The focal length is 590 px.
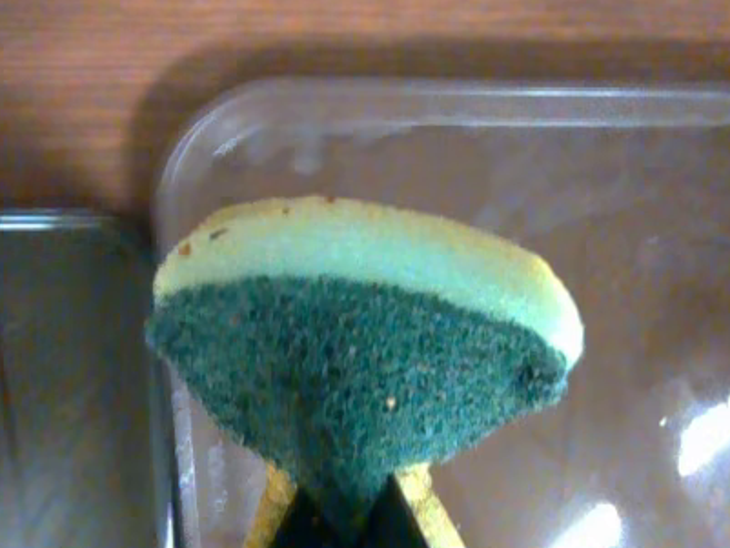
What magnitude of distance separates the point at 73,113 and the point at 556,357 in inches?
7.95

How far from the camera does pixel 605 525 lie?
28.5cm

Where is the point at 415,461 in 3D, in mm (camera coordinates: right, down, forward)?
(7, 27, 84)

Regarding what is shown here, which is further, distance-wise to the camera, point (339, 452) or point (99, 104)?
point (99, 104)

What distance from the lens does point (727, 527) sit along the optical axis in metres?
0.294

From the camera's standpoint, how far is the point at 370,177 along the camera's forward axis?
0.235 m

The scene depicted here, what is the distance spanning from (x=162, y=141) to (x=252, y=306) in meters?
0.167

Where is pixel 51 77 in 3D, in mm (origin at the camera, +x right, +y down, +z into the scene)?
(-114, -72, 214)

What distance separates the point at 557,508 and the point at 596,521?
0.022m

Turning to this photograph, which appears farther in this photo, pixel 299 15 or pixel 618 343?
pixel 618 343

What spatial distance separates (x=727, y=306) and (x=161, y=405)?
25.2 centimetres

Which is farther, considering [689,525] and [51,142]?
[689,525]

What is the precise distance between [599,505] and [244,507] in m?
0.168

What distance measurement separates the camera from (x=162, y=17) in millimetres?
215

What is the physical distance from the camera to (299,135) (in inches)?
8.96

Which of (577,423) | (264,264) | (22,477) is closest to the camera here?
(264,264)

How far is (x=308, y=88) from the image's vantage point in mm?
219

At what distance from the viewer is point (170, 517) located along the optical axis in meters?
0.251

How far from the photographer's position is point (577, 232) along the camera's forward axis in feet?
0.822

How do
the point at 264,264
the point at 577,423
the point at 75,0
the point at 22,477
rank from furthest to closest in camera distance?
the point at 577,423 > the point at 22,477 > the point at 75,0 > the point at 264,264

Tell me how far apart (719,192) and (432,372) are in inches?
9.06

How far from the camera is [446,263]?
0.083 meters

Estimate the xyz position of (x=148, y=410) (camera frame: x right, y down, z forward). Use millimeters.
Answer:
(-90, 57, 241)
